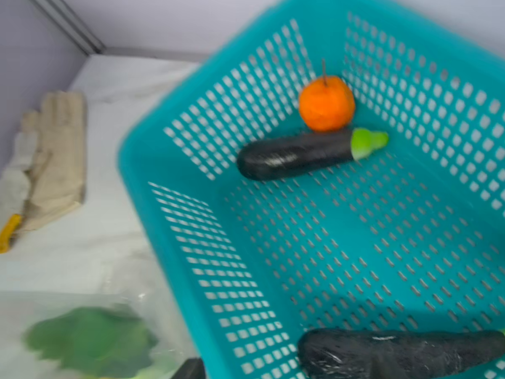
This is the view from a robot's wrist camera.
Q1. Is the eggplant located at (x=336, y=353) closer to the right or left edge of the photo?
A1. right

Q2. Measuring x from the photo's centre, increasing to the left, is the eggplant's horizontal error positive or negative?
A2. negative

